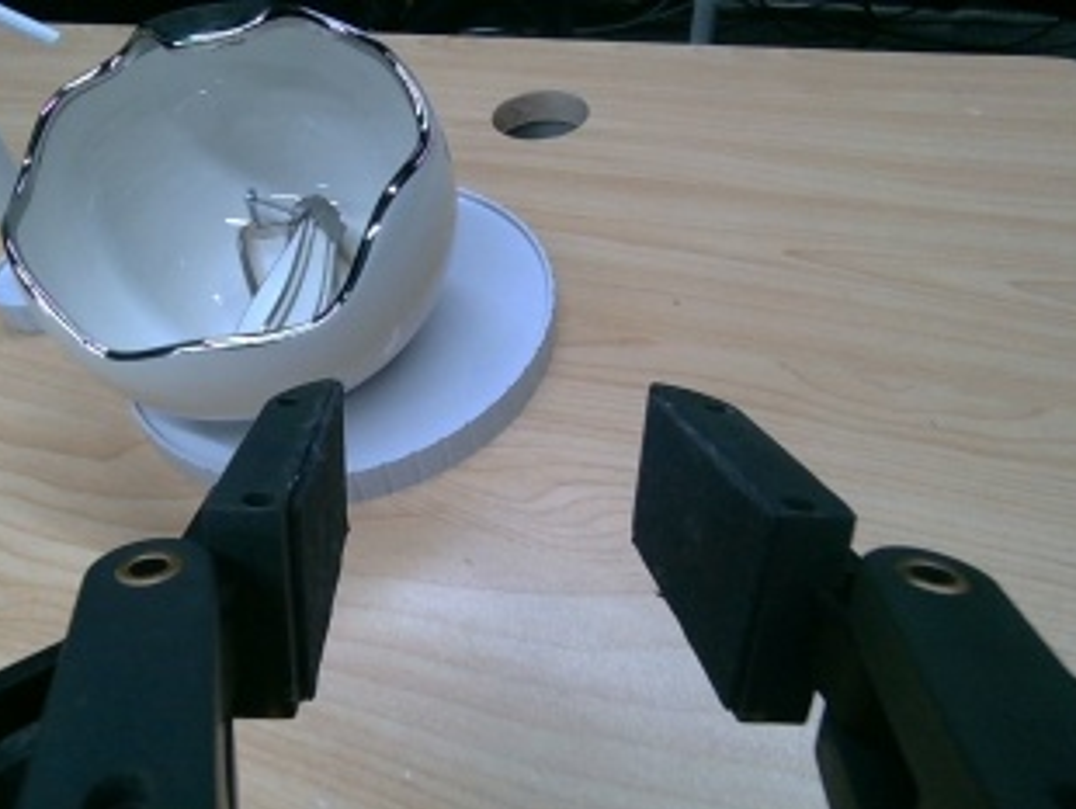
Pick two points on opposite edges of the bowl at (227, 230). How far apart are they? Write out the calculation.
Physical size ≈ 13.8 cm
Edges: (32, 142), (440, 278)
Apparent size = √((440 - 32)² + (278 - 142)²) = 430 px
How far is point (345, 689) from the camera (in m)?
0.207
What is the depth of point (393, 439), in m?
0.244
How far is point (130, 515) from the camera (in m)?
0.257
